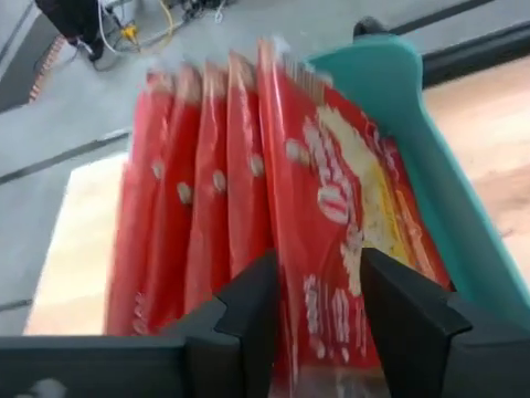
Give me the in-plane correction for aiming the gripper at the teal basket near (374, 67). No need to be exact. Use a full sentence.
Answer: Pointing the fingers straight at the teal basket near (374, 67) calls for a shift of 4 cm to the right and 6 cm up.
Based on the hand-eye camera, up or down to aim at the red popcorn bag near (154, 104)? Use a full sentence.
Answer: As shown by the wrist cam, the gripper reaches the red popcorn bag near (154, 104) in aim by moving up.
How far past the fingertips, in the pointing direction, is the teal basket near (374, 67)? No need to be exact. Use a full sentence.
Answer: Along where the gripper points, the separation between its tips and the teal basket near (374, 67) is 14 cm.
Give me the side offset to the red popcorn bag near (154, 104), measured from the fingertips. No need to be exact. Use a full sentence.
Answer: The arm's lateral step to align the jaws with the red popcorn bag near (154, 104) is 7 cm to the left.
